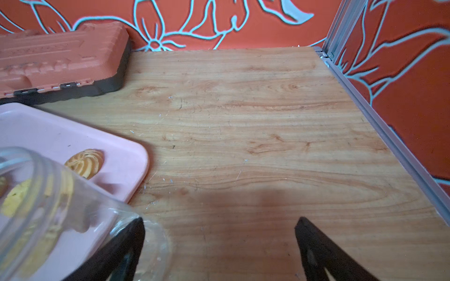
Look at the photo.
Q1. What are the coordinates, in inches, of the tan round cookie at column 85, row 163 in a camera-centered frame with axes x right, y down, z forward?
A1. (-6.2, 1.1, 7.2)

